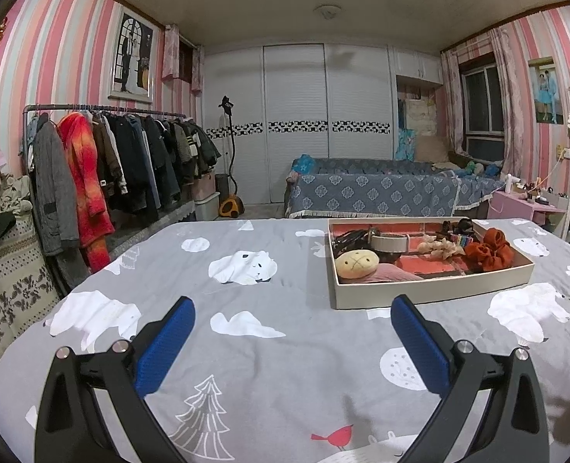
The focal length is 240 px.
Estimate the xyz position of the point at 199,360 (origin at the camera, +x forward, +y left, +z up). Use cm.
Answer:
(19.2, 8.2, -12.2)

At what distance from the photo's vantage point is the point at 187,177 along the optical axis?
213.5cm

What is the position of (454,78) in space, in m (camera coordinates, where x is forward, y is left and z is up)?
(2.225, -2.422, 2.191)

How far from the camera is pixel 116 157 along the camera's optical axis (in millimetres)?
1067

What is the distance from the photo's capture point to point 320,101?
10.150ft

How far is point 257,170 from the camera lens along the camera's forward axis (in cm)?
350.8

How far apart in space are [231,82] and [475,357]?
389.7 cm

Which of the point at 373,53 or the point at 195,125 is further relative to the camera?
the point at 373,53

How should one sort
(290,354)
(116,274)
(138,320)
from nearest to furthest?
(290,354), (138,320), (116,274)

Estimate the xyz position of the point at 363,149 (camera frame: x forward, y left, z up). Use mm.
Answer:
(3287, -1174, 1232)

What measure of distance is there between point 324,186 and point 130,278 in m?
1.366

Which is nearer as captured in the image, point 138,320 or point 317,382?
point 317,382

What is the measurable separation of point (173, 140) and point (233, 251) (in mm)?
1859

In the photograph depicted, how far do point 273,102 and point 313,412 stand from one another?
3.644 metres

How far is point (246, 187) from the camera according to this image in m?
3.599

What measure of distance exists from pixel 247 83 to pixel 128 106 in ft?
6.383

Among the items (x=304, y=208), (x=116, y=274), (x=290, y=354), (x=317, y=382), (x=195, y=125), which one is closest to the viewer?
(x=317, y=382)

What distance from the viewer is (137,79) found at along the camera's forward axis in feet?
5.597

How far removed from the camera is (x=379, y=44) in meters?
2.594

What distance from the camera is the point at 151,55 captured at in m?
1.786

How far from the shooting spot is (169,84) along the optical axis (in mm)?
2333

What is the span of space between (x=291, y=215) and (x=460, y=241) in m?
1.303

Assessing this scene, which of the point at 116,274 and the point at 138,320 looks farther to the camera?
the point at 116,274
